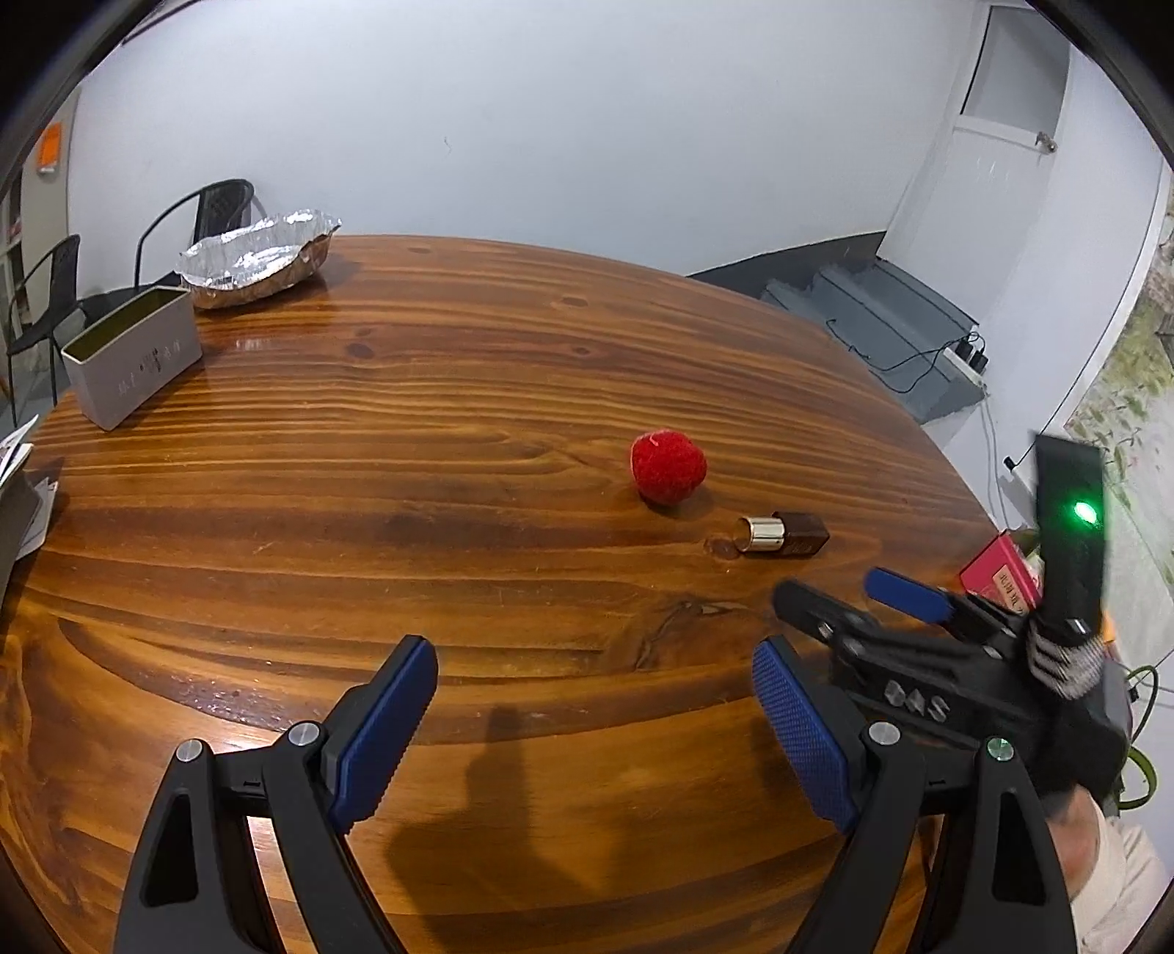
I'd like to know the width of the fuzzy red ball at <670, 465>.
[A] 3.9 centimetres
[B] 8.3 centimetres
A
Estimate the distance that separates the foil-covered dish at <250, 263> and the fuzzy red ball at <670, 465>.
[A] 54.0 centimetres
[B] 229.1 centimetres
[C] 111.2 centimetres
A
